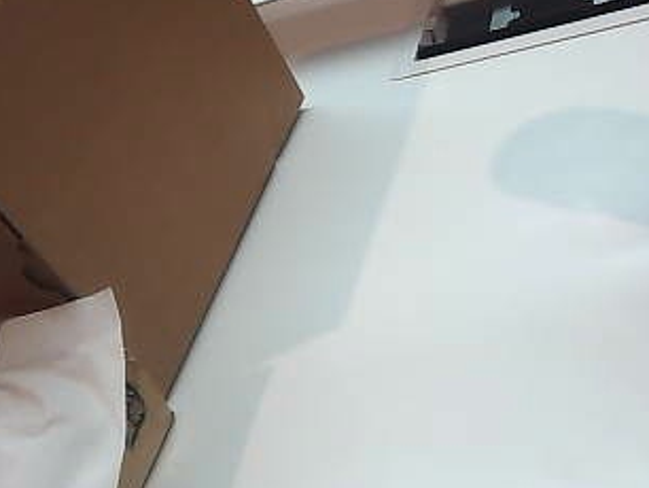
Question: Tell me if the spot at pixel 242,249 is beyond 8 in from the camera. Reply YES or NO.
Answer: YES.

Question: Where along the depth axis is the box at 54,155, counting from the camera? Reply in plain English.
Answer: Looks like 15.5 in.

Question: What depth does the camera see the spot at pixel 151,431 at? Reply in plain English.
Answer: I'd estimate 16.1 in.

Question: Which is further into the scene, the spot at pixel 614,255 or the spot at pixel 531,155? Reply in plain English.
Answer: The spot at pixel 531,155, by depth.

